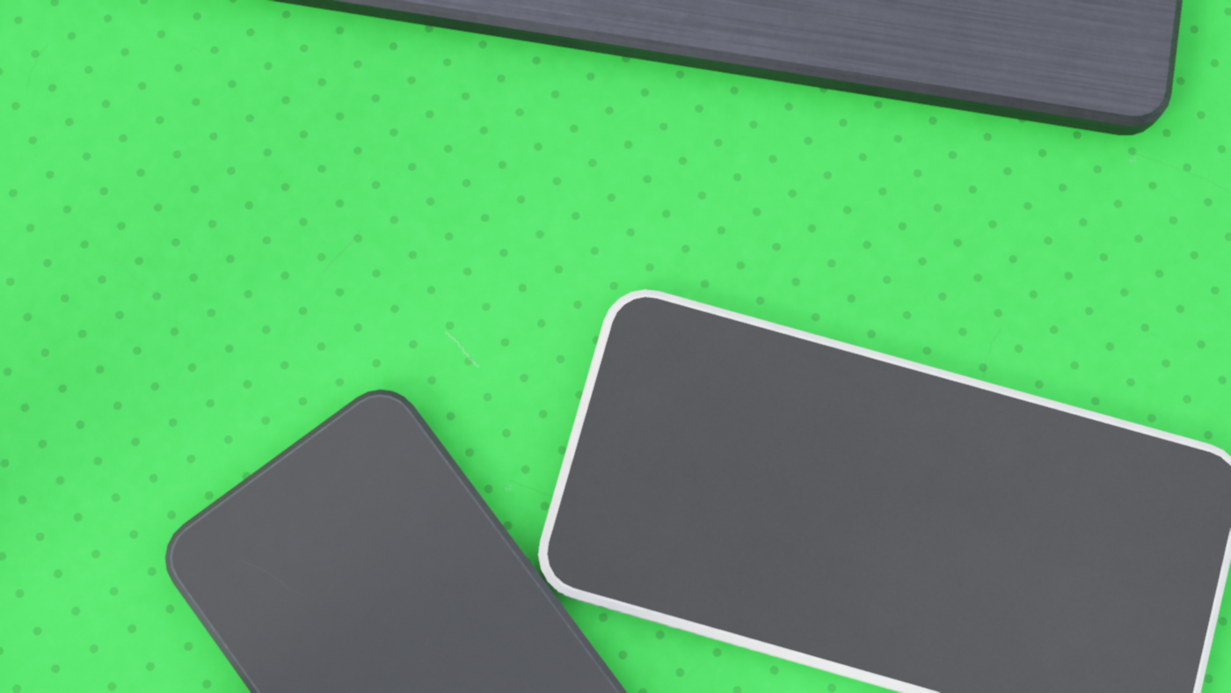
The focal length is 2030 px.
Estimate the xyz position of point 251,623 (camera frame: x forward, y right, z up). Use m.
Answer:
(0.466, -0.083, -0.064)

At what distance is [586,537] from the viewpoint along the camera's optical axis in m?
0.470

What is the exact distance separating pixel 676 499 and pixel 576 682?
0.048 meters

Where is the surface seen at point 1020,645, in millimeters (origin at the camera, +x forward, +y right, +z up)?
(466, 93, -69)

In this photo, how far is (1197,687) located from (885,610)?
7.3 centimetres

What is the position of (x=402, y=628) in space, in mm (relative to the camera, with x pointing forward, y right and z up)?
(466, -49, -65)

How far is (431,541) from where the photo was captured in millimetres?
469

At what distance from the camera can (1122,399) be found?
0.485 m

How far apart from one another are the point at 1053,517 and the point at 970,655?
3.8cm

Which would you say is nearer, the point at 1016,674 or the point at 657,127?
the point at 1016,674

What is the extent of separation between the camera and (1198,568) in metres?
0.469

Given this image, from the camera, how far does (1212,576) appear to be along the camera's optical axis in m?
0.469

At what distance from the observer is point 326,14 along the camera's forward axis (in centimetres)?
50.1

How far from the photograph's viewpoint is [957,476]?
473mm

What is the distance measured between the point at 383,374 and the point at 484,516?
0.044m

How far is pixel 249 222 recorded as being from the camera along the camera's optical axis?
491mm

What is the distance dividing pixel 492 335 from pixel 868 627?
0.368 ft

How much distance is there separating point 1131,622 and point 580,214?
161 mm

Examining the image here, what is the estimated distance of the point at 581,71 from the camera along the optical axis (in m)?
0.499
